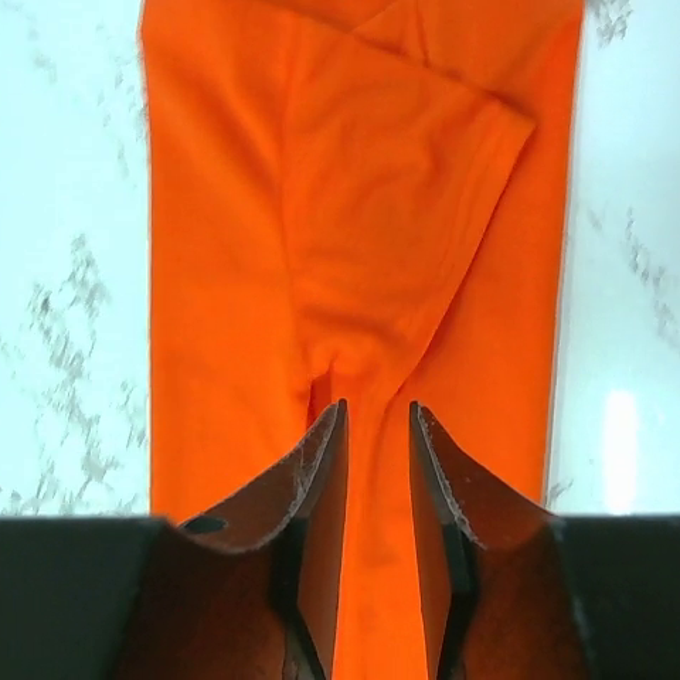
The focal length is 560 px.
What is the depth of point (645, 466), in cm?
26.1
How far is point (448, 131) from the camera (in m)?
0.254
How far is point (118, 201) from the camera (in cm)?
33.0
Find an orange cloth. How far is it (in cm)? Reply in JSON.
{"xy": [360, 156], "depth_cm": 26.7}
